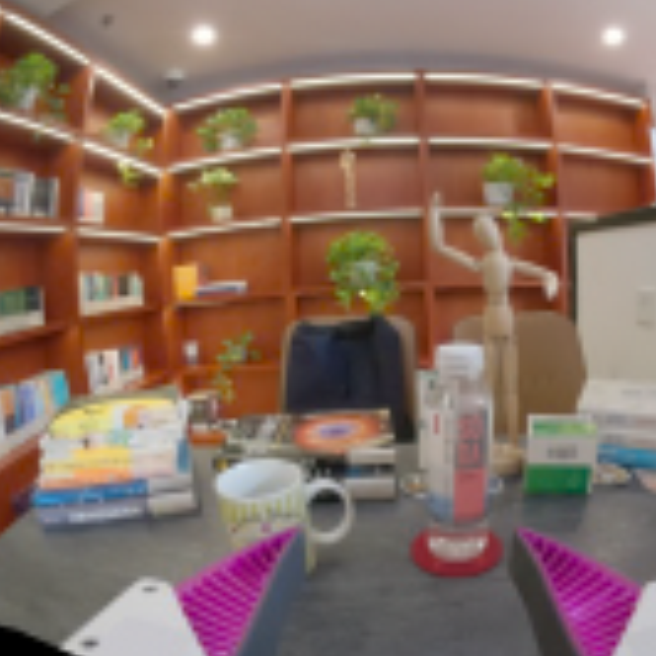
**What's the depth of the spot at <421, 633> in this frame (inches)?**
Roughly 9.9 in.

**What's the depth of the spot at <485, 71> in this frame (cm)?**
Close to 220.6 cm.

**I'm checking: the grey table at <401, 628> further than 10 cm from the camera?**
yes

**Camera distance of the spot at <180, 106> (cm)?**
Around 239.9 cm.

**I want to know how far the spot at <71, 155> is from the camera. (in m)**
Roughly 1.619 m from the viewpoint.

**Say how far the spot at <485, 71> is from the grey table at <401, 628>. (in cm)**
It's about 281.8 cm.

